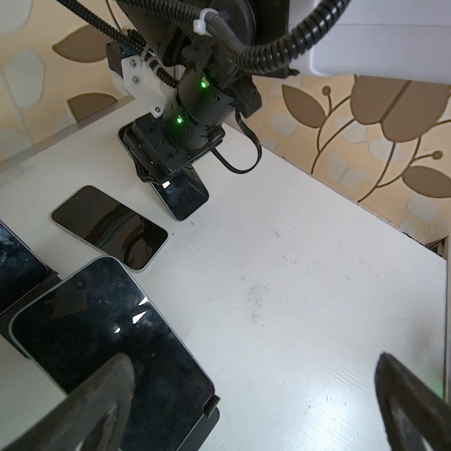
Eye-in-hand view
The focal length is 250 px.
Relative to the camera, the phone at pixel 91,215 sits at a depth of 35.9 centimetres.
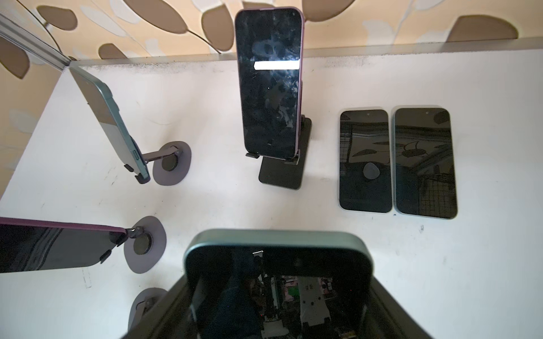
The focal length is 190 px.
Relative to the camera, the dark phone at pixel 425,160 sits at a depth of 26.3 centimetres.
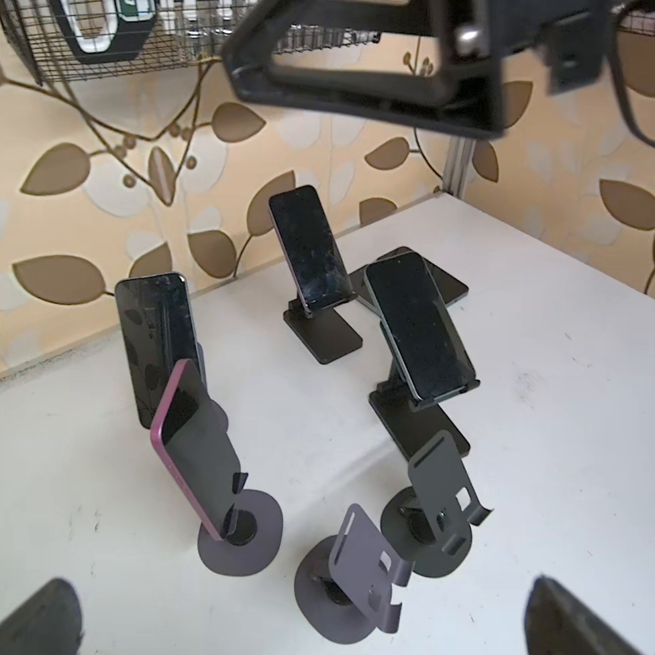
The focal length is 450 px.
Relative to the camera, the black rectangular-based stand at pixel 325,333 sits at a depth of 63.2 centimetres.
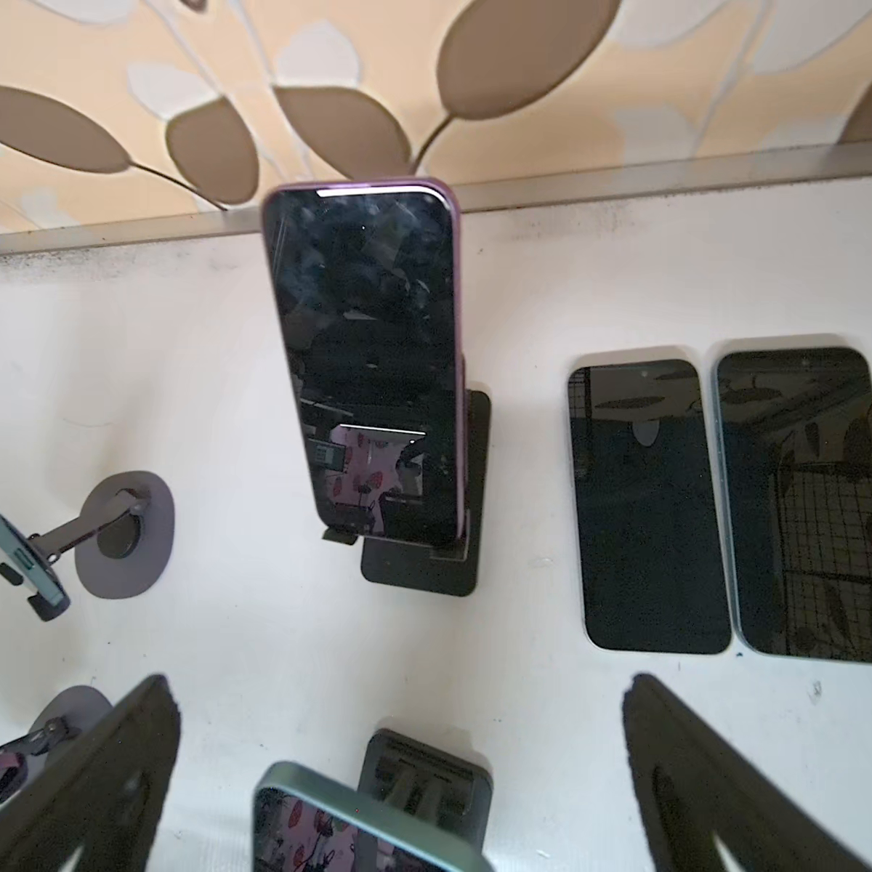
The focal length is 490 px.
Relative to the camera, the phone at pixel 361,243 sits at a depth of 16.5 centimetres.
